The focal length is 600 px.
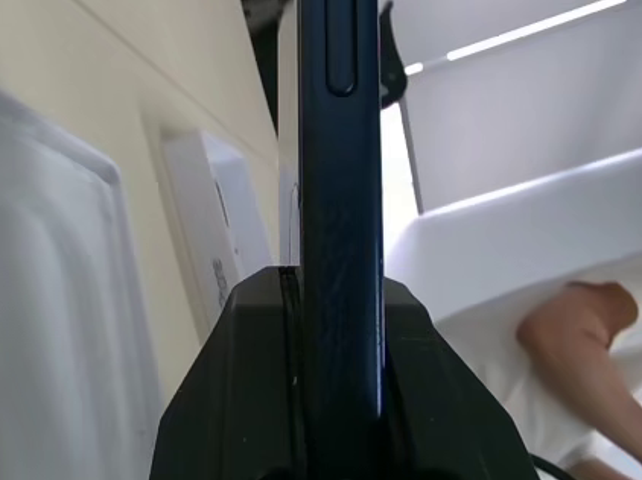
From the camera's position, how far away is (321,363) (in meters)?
0.063

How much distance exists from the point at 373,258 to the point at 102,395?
0.169 metres

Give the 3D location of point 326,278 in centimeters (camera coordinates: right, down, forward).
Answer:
(0.0, 0.4, 6.3)

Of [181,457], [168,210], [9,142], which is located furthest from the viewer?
[168,210]

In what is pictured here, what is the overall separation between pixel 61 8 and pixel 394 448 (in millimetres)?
262

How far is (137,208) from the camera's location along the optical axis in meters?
0.279

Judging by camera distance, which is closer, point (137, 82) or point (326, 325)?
point (326, 325)

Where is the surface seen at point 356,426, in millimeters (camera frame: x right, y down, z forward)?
(4, 20, 64)

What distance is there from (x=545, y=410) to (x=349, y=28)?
100.9 centimetres

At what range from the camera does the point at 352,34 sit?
66 millimetres

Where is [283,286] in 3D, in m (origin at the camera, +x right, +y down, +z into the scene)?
(-0.005, 0.006, 0.082)

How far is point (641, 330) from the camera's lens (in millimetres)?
1001

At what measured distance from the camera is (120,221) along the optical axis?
9.79 inches

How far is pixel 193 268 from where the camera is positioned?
33.5cm

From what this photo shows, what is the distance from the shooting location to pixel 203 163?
33.7 cm

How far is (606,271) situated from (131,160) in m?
0.922

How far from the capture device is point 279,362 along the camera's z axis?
6.8 cm

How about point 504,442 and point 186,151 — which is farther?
point 186,151

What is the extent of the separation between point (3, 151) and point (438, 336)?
16.3 centimetres

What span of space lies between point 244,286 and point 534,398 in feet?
3.213

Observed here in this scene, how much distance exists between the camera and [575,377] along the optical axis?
94.6cm

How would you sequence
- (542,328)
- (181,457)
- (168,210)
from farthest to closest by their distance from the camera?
1. (542,328)
2. (168,210)
3. (181,457)

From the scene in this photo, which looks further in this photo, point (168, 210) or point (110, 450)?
point (168, 210)
